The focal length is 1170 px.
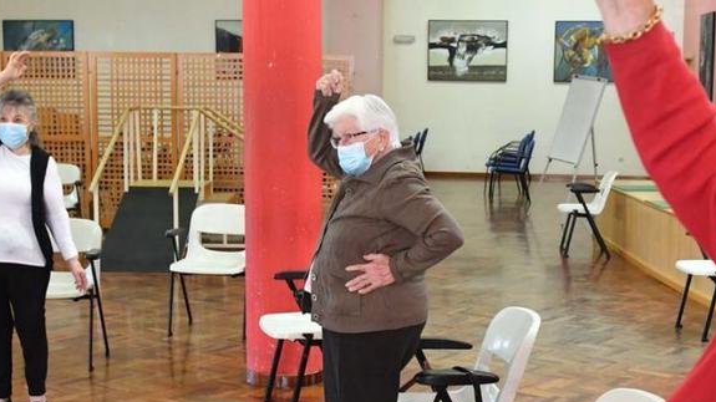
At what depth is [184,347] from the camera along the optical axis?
23.9ft

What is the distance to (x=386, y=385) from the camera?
398 cm

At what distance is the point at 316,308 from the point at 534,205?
1200cm

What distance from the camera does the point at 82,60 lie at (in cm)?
1280

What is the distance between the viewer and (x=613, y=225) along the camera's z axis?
12013mm

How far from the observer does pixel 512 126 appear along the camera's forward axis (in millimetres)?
19450

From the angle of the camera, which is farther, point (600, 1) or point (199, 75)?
point (199, 75)

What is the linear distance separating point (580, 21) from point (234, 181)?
8562 millimetres

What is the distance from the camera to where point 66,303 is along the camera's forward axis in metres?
8.76

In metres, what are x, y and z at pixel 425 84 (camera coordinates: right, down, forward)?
(1.13, -1.94, 19.57)

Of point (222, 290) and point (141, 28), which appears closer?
point (222, 290)

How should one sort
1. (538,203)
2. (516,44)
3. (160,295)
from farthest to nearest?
(516,44)
(538,203)
(160,295)

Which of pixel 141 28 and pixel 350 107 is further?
pixel 141 28

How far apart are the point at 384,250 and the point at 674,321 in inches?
181

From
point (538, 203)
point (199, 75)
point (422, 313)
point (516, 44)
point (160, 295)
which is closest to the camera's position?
point (422, 313)

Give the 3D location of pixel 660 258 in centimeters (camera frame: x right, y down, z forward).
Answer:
(263, 49, 1001)

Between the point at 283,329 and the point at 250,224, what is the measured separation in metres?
1.17

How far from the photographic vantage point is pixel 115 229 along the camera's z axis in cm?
1087

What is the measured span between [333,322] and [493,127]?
15824 mm

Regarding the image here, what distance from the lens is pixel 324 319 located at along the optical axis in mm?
3996

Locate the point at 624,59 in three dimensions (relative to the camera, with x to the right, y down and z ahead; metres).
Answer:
(0.35, -0.19, 1.55)

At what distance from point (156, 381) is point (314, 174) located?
4.75ft

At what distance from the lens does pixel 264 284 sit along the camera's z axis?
6356 millimetres
